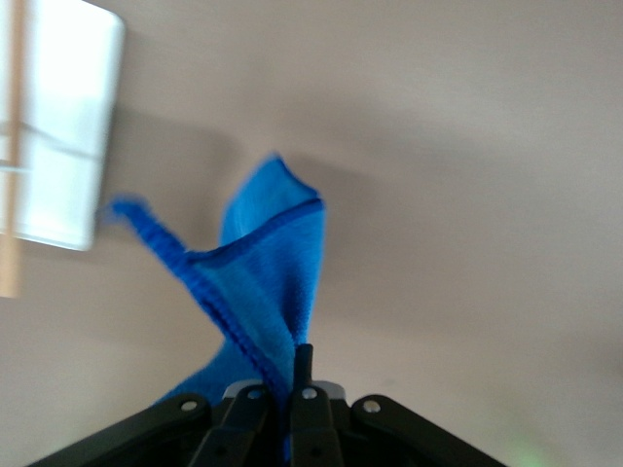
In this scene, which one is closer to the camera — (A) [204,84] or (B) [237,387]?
(B) [237,387]

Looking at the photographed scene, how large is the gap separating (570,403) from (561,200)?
0.441 meters

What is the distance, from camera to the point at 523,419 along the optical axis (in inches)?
27.61

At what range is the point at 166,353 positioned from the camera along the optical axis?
499 mm

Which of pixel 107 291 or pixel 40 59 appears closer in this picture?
pixel 40 59

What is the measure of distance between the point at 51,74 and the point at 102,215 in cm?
14.2

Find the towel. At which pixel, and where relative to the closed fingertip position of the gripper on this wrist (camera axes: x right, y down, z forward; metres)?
(268,272), offset (-0.012, -0.045, 0.017)

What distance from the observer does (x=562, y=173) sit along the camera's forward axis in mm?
483

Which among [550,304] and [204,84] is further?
[550,304]

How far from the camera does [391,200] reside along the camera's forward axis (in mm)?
459

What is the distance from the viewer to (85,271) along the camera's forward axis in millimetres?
430

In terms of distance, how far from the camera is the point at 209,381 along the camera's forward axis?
8.06 inches

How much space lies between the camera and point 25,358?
0.466 metres

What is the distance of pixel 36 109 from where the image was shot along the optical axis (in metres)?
0.348

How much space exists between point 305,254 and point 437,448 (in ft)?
0.406

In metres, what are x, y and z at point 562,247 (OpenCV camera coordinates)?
(0.355, 0.014, 0.536)

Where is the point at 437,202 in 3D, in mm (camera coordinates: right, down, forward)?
(154, -44, 471)
